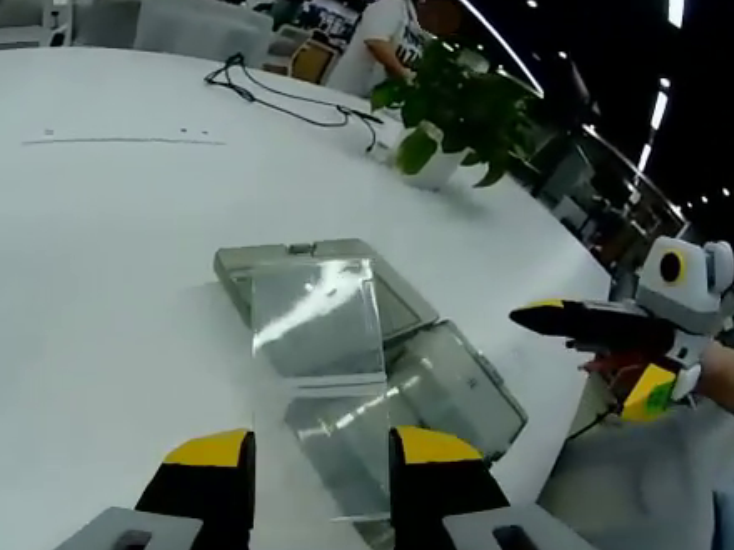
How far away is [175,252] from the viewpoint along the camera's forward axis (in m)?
0.26

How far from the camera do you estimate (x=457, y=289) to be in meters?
0.46

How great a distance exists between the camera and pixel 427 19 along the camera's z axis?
4.249 ft

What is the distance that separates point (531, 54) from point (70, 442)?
6086 mm

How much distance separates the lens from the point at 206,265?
0.27m

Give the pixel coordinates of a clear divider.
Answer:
(316, 330)

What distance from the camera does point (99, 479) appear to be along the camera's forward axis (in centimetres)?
11.7

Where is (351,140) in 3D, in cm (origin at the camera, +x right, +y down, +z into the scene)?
(-3.0, -29.7, 74.1)

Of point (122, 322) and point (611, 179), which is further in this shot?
point (611, 179)

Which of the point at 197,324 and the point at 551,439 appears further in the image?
the point at 551,439

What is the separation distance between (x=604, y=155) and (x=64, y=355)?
6076 mm

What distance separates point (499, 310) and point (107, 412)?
47.4cm

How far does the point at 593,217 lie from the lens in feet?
15.17

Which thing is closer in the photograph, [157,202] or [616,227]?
[157,202]

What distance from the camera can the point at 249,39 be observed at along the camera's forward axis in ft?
3.04

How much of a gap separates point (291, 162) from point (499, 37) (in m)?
5.54

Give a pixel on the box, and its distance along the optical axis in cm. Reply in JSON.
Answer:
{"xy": [444, 379], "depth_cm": 30.0}

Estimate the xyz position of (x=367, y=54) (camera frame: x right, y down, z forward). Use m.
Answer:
(0.036, -1.035, 1.424)

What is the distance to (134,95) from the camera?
1.444 ft
